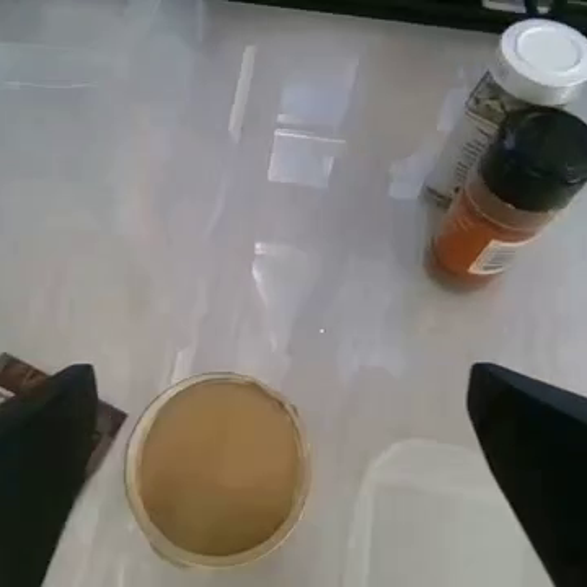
Prompt: Suppose a robot labels objects in order along a horizontal pass, and the tan-lidded jar @ [219, 470] gets an earlier label than the black lid @ [542, 160]. Did it start at the right or left?
Response: left

Prompt: If the image were flipped left-to-right, on which side of the tan-lidded jar @ [219, 470] would the black lid @ [542, 160] be, right or left?
Response: left

